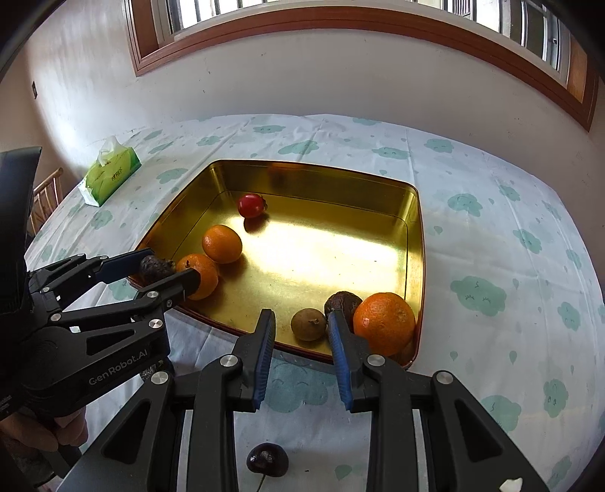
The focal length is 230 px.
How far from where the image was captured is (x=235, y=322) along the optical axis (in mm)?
185

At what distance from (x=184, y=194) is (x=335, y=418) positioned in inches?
9.91

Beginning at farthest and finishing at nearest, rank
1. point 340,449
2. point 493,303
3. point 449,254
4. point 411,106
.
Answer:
point 411,106 → point 449,254 → point 493,303 → point 340,449

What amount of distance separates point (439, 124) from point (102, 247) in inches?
29.41

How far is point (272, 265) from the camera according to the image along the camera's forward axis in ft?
0.712

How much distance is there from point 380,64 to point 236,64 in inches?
15.52

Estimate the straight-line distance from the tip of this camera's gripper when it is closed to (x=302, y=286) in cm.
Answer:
7.4

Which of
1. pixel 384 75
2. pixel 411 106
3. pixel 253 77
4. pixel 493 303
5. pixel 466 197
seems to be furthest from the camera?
pixel 253 77

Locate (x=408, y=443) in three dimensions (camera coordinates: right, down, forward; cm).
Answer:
(2.7, 4.7, 4.0)

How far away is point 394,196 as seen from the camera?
0.220m

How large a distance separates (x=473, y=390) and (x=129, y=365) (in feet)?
0.760

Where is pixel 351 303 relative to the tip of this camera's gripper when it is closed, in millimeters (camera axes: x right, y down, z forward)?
(33, -4, 29)

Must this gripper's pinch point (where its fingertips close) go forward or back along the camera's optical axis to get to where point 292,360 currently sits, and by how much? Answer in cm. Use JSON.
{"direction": "forward", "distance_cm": 3.4}

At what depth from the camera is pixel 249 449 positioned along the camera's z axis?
0.399 feet

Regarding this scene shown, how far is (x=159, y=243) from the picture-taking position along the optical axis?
0.203 m

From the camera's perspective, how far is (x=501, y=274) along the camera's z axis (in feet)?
0.621

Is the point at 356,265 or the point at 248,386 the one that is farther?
the point at 356,265

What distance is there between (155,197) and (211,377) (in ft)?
1.111

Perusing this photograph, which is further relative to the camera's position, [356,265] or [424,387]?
[356,265]

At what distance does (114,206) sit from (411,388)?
1.544 ft

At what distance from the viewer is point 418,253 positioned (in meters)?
0.167

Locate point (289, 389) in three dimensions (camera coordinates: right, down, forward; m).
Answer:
(-0.009, 0.096, 0.150)

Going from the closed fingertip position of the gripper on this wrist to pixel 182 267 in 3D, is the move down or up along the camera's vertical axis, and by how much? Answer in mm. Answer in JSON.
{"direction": "up", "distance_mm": 28}

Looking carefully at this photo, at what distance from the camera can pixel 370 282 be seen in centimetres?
20.0

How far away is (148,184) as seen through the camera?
33.7 centimetres

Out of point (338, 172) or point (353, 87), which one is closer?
point (338, 172)

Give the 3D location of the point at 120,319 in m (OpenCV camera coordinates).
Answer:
(-0.093, 0.032, 0.091)
